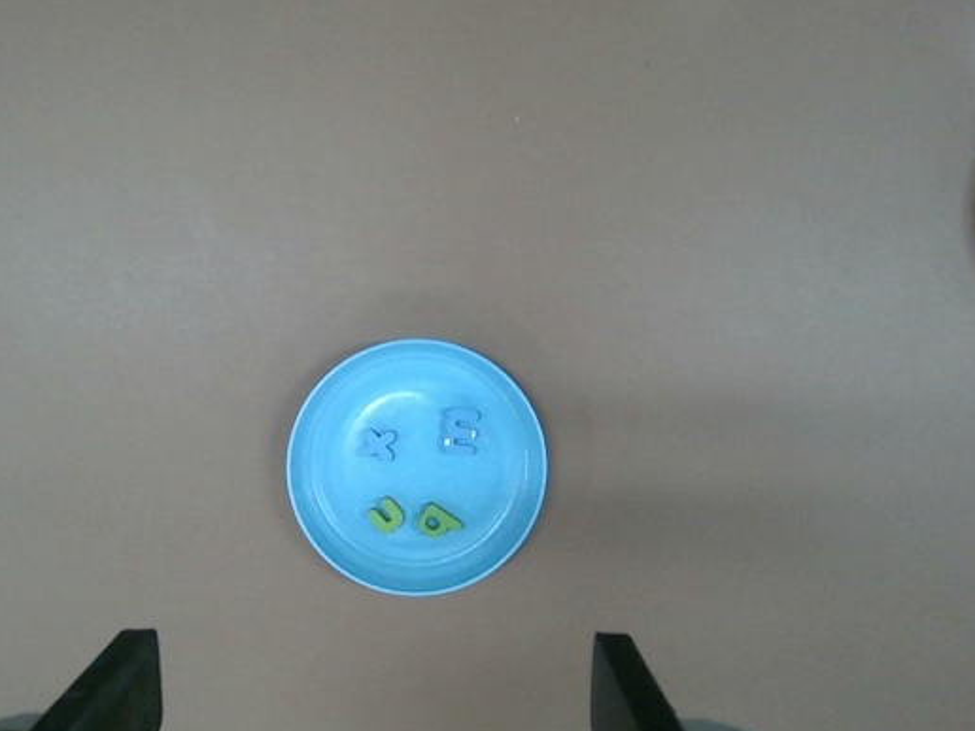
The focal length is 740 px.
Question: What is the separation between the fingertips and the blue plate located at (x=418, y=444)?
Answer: about 419mm

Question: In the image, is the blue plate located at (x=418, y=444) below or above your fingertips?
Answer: above

